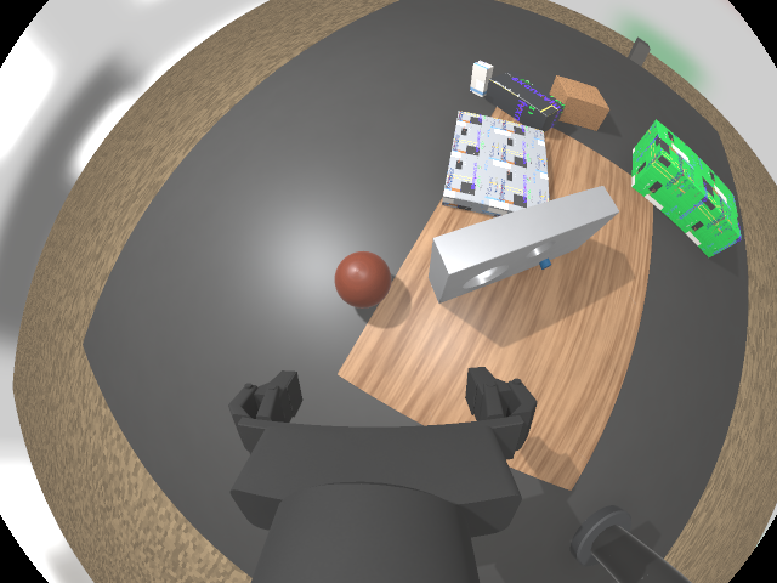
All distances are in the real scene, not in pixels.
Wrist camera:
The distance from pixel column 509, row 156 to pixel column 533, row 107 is 11 cm.
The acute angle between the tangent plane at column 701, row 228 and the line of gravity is 0°.
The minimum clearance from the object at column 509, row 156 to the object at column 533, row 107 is 1 cm.
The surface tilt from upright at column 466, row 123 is 90°.
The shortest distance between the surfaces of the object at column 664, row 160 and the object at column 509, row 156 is 17 cm.
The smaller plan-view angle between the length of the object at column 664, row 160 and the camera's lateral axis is 31°.
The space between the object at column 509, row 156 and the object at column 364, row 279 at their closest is 11 cm.
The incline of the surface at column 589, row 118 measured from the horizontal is 90°.
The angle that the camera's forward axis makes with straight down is 16°.
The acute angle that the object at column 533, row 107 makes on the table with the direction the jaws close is 53°.
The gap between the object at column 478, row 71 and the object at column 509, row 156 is 8 cm.
